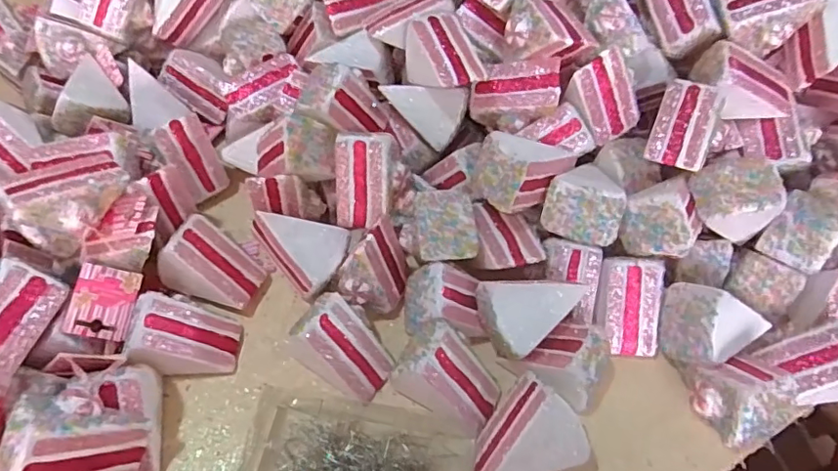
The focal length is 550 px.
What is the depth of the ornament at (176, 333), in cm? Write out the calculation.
Edge pixels: (130, 323), (238, 361)
Actual size ≈ 9.8 cm
Size in pixels = √((238 − 130)² + (361 − 323)²) = 114 px
Distance = focal length × actual size ÷ size in pixels = 550 × 9.8 ÷ 114 = 47.3 cm
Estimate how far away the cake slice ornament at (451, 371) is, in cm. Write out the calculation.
Edge pixels: (403, 354), (495, 409)
Actual size ≈ 8.9 cm
Size in pixels = √((495 − 403)² + (409 − 354)²) = 107 px
Distance = focal length × actual size ÷ size in pixels = 550 × 8.9 ÷ 107 = 45.7 cm
